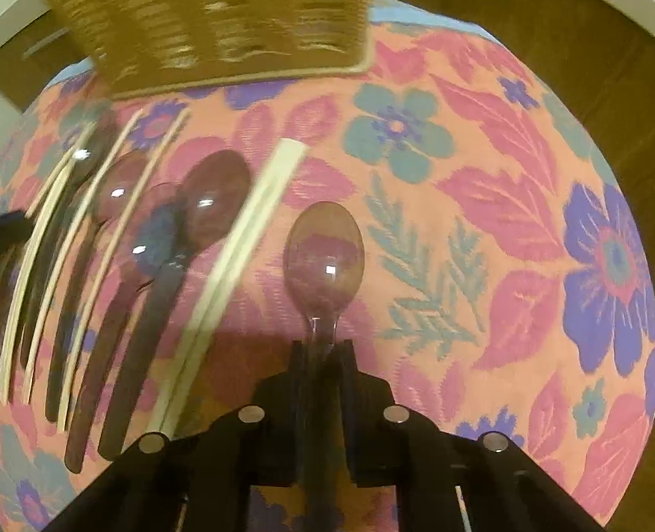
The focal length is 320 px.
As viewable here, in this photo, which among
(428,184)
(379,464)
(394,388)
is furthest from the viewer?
(428,184)

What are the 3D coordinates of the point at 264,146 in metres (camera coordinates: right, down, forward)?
(-0.032, -0.062, 0.156)

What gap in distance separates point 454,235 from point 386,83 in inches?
3.96

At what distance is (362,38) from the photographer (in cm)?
14.6

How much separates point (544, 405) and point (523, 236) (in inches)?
3.33

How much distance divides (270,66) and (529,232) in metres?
0.17

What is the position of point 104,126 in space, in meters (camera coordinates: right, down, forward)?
(-0.152, -0.098, 0.167)

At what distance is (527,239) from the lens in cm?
14.0

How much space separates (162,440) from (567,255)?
0.623ft

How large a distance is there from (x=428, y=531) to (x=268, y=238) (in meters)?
0.13

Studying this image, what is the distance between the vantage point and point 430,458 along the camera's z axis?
59mm

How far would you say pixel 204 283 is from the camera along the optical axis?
0.14m

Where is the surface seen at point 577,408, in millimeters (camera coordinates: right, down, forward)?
(128, 71, 115)

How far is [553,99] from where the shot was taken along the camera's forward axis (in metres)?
0.17

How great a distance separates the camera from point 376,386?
88mm

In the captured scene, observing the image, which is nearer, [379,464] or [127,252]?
[379,464]

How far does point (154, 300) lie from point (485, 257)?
155 millimetres

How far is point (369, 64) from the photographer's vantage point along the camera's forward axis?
169 mm

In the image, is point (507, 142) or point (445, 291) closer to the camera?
point (445, 291)

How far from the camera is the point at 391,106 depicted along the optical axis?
162mm

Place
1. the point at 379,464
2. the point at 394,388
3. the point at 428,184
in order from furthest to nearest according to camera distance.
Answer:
the point at 428,184 → the point at 394,388 → the point at 379,464

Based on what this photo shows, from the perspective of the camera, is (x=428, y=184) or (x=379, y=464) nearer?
(x=379, y=464)

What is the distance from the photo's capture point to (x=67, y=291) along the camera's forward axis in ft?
0.45
